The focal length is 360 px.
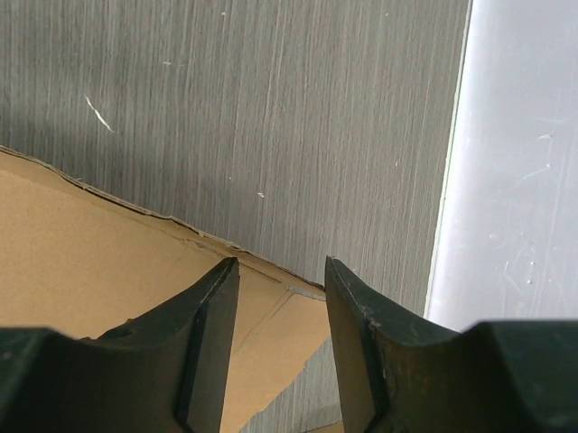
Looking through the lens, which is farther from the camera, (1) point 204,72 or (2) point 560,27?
(2) point 560,27

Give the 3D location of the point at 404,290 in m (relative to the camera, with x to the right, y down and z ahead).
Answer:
(0.125, 0.072, 0.369)

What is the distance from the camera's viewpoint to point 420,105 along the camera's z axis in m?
0.348

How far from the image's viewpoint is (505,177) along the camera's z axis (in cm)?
34.6

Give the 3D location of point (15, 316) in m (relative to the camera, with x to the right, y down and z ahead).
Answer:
(-0.157, 0.056, 0.205)

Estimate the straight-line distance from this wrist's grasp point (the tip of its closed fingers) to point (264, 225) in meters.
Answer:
0.136

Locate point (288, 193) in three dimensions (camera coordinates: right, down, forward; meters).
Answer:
(0.004, -0.022, 0.290)

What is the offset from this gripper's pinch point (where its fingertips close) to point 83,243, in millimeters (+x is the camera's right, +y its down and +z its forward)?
(-110, -5, 48)

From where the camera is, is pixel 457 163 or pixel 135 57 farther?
pixel 457 163

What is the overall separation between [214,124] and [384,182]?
0.561 feet

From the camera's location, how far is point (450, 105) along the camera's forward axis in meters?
0.368

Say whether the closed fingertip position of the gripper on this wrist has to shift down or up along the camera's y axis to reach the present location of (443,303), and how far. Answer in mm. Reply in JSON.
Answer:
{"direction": "down", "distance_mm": 74}

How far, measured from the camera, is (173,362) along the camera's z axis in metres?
0.064

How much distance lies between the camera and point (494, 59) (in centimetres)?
36.1

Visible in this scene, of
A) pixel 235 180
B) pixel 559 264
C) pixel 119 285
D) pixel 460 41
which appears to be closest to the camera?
pixel 119 285

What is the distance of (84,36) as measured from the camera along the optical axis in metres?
0.211

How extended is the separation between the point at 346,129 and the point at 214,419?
0.857 ft

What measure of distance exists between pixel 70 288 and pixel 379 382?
7.84 inches

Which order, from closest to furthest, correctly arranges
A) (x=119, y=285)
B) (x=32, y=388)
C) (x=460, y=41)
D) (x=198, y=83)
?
(x=32, y=388) → (x=119, y=285) → (x=198, y=83) → (x=460, y=41)

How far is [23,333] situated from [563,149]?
1.267ft

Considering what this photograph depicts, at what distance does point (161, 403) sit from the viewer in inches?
2.45

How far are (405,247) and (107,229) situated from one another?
27.7cm

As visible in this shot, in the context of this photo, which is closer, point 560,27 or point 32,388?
point 32,388

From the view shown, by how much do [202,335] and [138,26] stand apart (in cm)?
21.8

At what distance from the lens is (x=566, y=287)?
11.68 inches

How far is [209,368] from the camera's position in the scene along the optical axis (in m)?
0.091

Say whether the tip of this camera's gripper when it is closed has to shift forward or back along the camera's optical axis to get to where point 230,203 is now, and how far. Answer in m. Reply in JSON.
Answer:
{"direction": "forward", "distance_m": 0.118}
